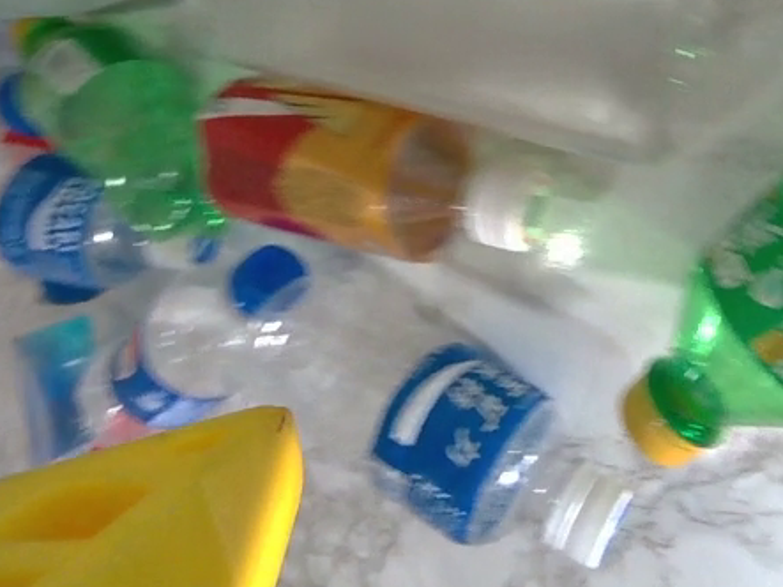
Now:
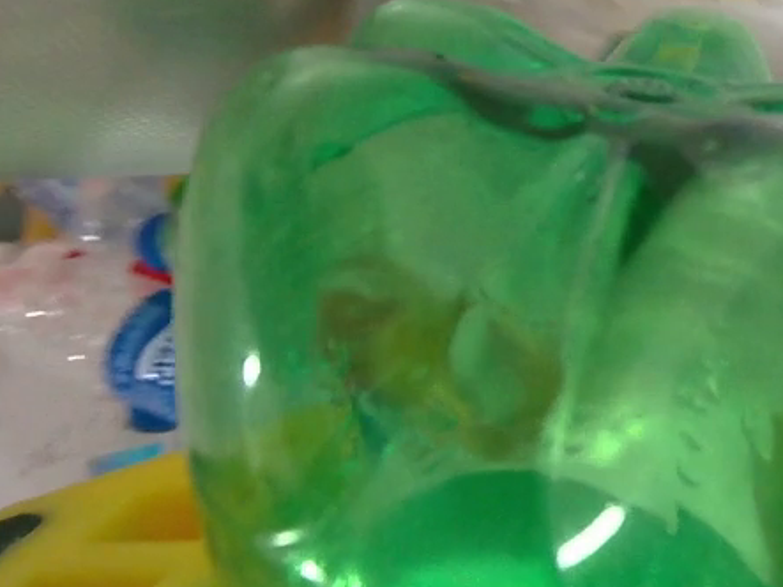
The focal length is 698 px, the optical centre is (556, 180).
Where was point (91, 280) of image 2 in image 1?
out of view
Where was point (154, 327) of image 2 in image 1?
[39, 193]
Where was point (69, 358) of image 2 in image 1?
out of view
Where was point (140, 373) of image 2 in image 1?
[35, 244]
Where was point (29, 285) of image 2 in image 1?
out of view
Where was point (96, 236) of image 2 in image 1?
out of view
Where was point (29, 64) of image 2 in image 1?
out of view
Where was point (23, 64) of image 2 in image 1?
out of view
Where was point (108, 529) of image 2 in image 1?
on the gripper
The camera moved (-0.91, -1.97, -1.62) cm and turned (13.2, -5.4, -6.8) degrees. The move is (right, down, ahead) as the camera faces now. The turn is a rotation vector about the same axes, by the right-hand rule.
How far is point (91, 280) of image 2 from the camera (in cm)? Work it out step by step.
In image 1: out of view, so can't triangulate
Depth: about 43.3 cm
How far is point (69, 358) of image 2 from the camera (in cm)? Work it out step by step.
In image 1: out of view, so can't triangulate
Depth: about 51.9 cm
